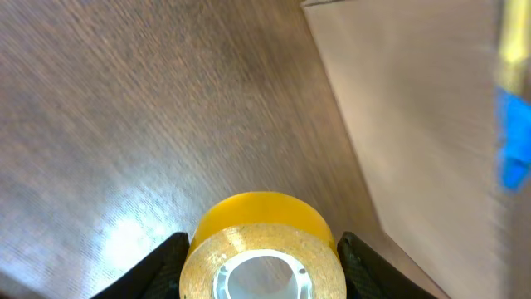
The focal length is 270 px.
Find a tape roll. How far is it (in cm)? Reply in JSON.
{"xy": [262, 228], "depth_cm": 7.5}
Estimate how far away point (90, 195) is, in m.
0.155
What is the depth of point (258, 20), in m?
0.140
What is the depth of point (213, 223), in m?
0.080
